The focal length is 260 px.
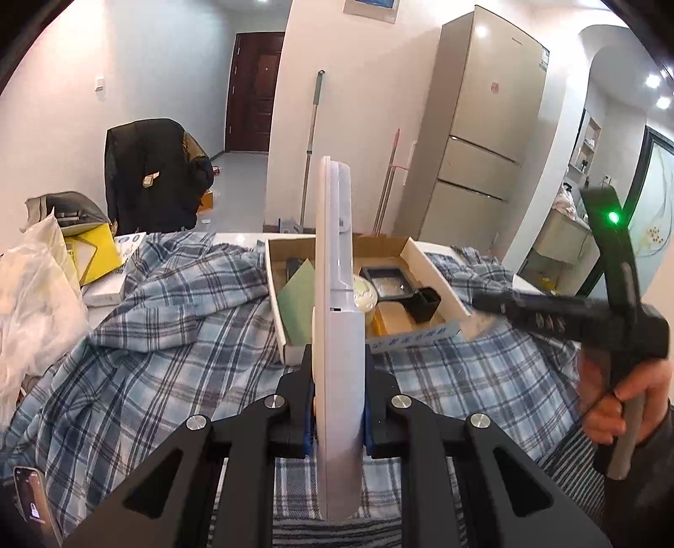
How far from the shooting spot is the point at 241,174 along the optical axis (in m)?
2.83

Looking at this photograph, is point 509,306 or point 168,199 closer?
point 509,306

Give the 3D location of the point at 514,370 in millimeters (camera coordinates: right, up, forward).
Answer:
(255, -123, 292)

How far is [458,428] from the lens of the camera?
0.217ft

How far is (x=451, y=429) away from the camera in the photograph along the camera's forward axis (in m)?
0.07

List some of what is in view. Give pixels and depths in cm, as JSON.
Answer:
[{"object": "box", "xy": [434, 270], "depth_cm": 36.9}, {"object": "white slab", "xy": [337, 295], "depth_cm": 8.1}, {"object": "green card", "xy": [297, 302], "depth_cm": 28.6}]

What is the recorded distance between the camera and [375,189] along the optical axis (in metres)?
1.67

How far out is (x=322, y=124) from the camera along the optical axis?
1.38 m

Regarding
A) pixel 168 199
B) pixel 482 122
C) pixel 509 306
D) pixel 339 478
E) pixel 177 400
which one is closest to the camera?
pixel 339 478

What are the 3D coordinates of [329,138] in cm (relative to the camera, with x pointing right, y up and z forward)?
(-4.7, 91.3, 144.0)

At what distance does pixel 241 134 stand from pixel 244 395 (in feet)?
14.41

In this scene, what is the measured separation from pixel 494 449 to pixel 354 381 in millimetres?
49

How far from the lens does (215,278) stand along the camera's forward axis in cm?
31.0

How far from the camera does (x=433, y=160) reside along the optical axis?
1.22 metres

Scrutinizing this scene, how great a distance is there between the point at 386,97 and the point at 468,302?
1476 millimetres

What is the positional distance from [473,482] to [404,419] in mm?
30

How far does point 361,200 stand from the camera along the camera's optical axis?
5.622ft

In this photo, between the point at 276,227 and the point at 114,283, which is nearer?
the point at 114,283
